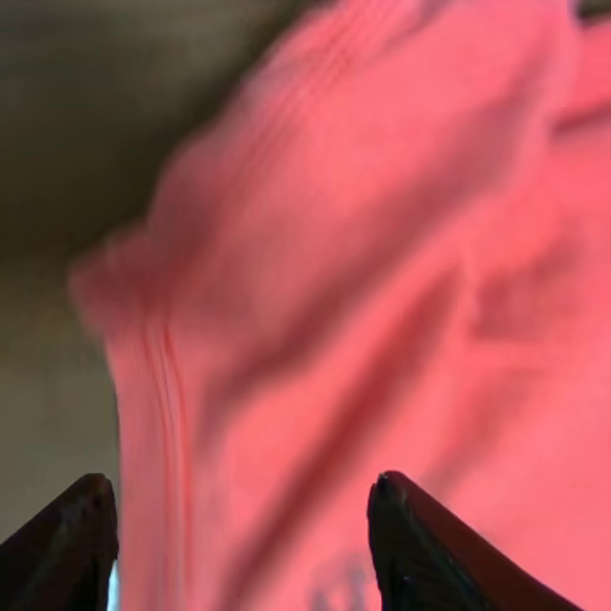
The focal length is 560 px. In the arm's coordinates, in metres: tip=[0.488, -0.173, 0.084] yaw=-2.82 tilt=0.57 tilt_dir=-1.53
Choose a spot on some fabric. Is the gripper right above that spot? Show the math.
Fabric: at (438, 286)
Going straight down, the gripper lands at: (196, 435)
Gap right in the image: about 0.083 m
Gap up in the image: about 0.049 m
Image right, in the arm's axes = (cos(yaw), sin(yaw)) = (cos(-2.82), sin(-2.82)) = (-0.949, -0.316)
Image up, in the arm's axes = (-sin(yaw), cos(yaw)) = (0.316, -0.949)
Move = gap right * image right + gap up * image up = 0.083 * (-0.949, -0.316) + 0.049 * (0.316, -0.949) = (-0.063, -0.073) m
Target = tip + move = (0.488, -0.173) + (-0.063, -0.073) = (0.425, -0.246) m
Distance to move = sqrt((-0.063)^2 + (-0.073)^2) = 0.096 m
Lined up (within 0.02 m)? 0.096 >= 0.02, so no
